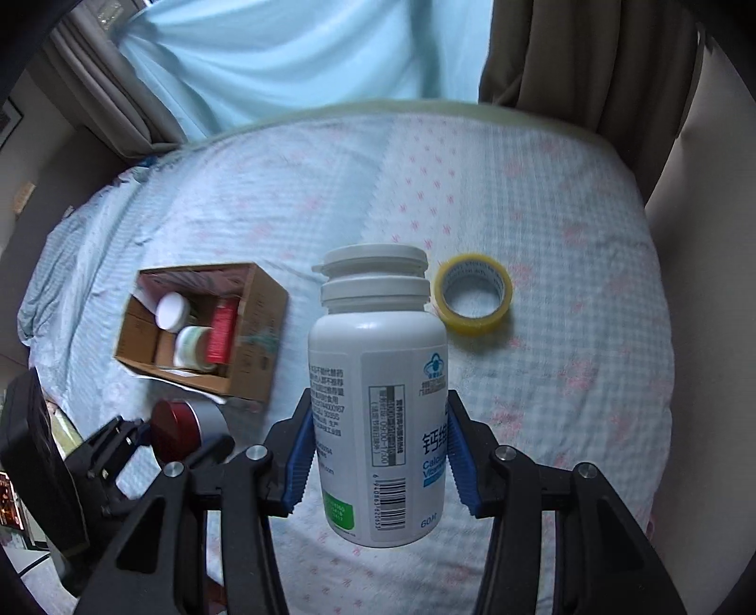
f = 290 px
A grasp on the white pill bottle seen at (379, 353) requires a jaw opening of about 43 millimeters.
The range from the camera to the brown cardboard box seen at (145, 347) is 413 millimeters.
